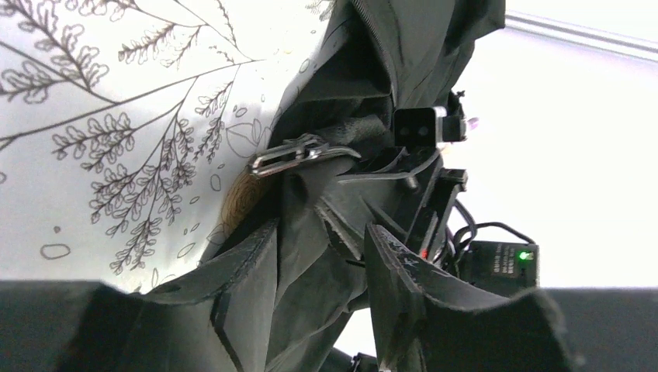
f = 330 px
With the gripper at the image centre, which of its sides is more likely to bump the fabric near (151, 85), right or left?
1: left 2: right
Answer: 1
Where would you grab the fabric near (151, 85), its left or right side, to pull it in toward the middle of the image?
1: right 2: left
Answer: 1
